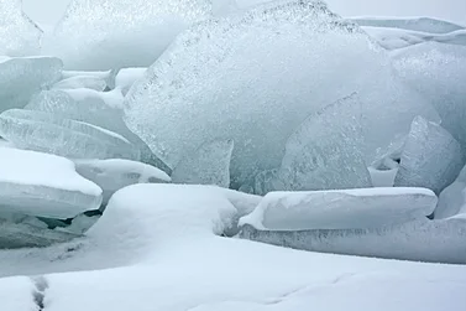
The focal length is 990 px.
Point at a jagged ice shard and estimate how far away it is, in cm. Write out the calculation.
Location: (251, 83)
Opposite edges: (130, 128), (367, 39)
Span in pixels = sqrt((367 - 130)^2 + (128 - 39)^2) = 253 px
True span: about 94.5 cm
Distance from the camera = focal length * true span / span in pixels = 990 * 94.5 / 253 = 369.8 cm
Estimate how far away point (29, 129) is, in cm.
359.4
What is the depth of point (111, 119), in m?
4.10
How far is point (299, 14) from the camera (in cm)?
365.9
